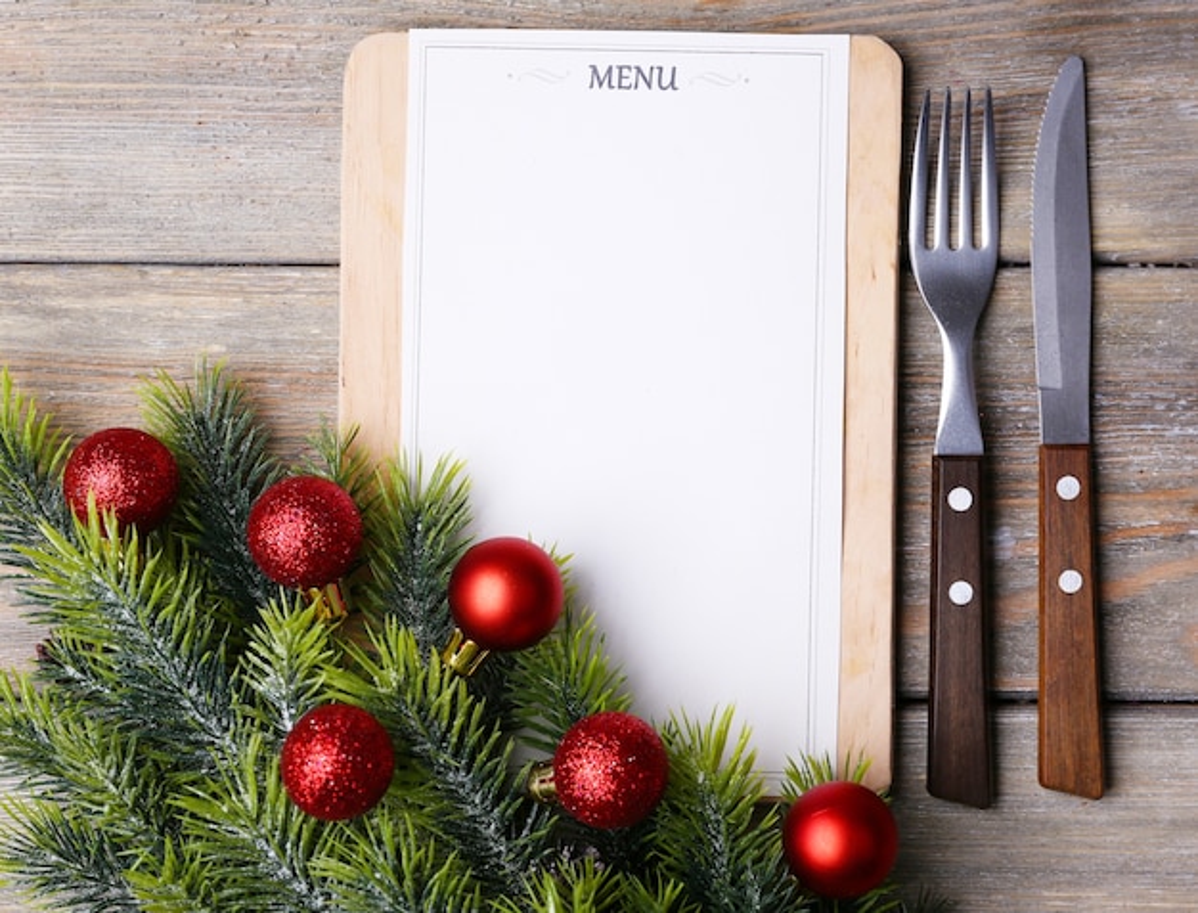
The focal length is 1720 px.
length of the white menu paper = 23.0 cm
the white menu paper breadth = 13.6 cm
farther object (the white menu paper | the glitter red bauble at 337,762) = the white menu paper
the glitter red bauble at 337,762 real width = 3.0 cm
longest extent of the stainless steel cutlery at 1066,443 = 21.3 cm
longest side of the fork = 20.8 cm
